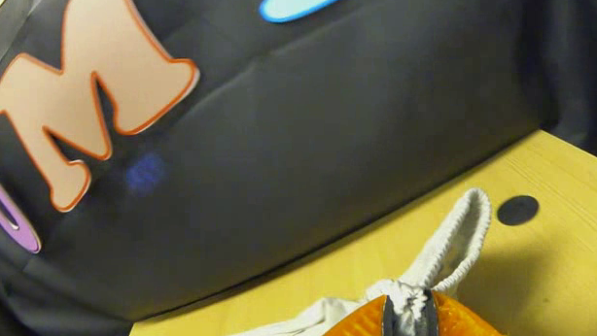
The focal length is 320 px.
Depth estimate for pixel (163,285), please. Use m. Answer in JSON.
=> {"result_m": 0.541}
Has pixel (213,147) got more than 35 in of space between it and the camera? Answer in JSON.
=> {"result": false}
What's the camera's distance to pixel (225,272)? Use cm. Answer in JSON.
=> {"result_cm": 51.4}
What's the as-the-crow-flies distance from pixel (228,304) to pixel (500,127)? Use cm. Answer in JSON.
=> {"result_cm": 57.3}
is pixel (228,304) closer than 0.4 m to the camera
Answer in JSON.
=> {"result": false}
